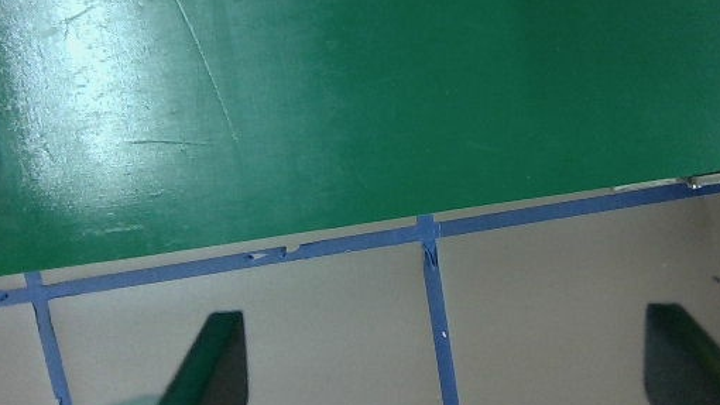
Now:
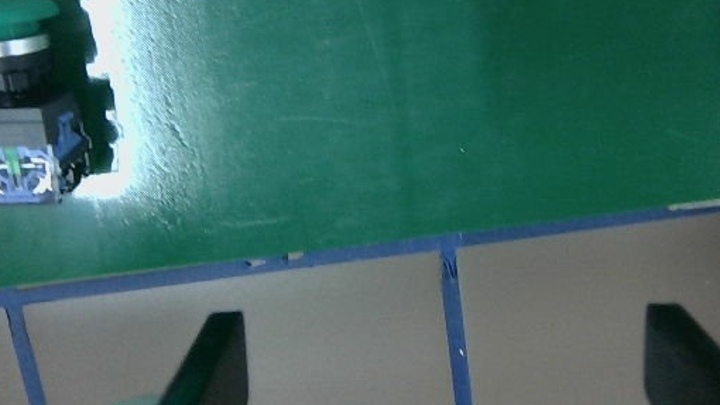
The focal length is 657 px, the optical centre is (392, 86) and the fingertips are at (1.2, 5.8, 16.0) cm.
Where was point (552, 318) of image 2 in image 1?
[525, 301]
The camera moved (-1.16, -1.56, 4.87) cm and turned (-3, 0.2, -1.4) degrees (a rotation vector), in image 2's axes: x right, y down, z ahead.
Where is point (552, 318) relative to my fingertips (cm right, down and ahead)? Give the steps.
In image 1: (525, 301)
Lens distortion: small
With the camera's turn undone = (525, 301) rotated by (3, -0.2, 1.4) degrees = (516, 266)
Shift in y = 266 - 318 = -52 px
Pixels from centre = 266 - 86 = 180 px
Depth = (focal length * move down - pixels from centre * move ahead) / shift = (657 * (-1.56) - 180 * 4.87) / (-52) = (-1024.92 - 876.6) / (-52) = -1901.52 / (-52) = 36.6 cm
Right of the camera = (x - centre x) * depth / focal length = (552 - 392) * 36.6 / 657 = 8.9 cm
Down from the camera = (y - centre y) * depth / focal length = (318 - 86) * 36.6 / 657 = 12.9 cm
From the fingertips = (right, down, depth) - fingertips = (8.9, 12.9, 36.6) - (1.2, 5.8, 16.0) = (7.7, 7.1, 20.6) cm
Is that point where the fingertips would close? no
